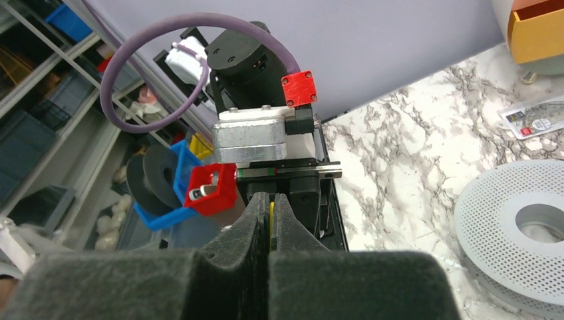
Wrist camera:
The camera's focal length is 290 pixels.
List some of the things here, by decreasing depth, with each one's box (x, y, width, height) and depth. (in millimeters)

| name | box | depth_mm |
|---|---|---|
| metal shelving rack | [0, 0, 144, 250] | 1935 |
| blue plastic bin | [45, 4, 47, 38] | 1884 |
| blue plastic bin | [134, 140, 68, 91] | 870 |
| small round metal part | [188, 188, 16, 13] | 755 |
| small round metal part | [200, 185, 17, 11] | 748 |
| small round metal part | [521, 71, 16, 14] | 557 |
| clear plastic packet | [498, 91, 66, 48] | 513 |
| white perforated plastic spool | [454, 160, 110, 158] | 351 |

